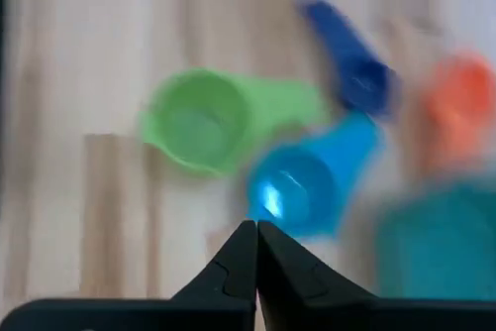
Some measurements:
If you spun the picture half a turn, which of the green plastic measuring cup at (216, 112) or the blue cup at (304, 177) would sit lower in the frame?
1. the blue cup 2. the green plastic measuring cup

2. the green plastic measuring cup

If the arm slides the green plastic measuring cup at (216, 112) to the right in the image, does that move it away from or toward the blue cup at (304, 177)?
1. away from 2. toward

2. toward

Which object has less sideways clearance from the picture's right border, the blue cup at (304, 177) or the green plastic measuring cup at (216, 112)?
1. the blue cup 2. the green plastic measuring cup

1. the blue cup

